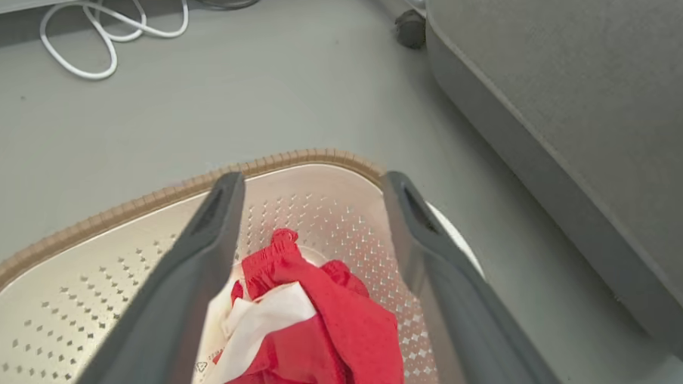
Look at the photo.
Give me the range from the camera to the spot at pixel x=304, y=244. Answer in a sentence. The estimated depth of the spot at pixel x=304, y=244 from the camera is 36.4 centimetres.
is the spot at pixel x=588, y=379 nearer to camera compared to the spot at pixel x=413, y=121 yes
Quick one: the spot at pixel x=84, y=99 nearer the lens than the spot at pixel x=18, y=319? no
